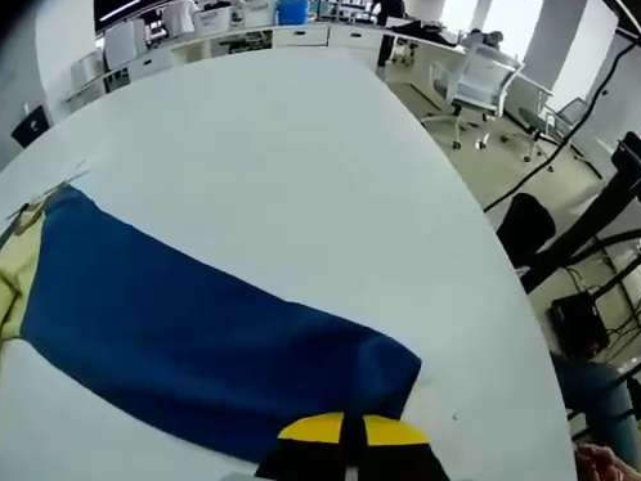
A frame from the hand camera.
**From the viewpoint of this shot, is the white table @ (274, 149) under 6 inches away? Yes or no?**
No.

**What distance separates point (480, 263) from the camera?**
6.7 inches.

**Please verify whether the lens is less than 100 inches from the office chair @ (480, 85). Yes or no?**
Yes.

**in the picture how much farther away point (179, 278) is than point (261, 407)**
1.9 inches.

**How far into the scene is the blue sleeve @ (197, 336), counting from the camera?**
5.1 inches.

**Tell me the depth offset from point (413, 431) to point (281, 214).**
4.6 inches.

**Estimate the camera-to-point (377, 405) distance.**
4.0 inches.

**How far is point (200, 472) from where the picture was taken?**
3.4 inches.

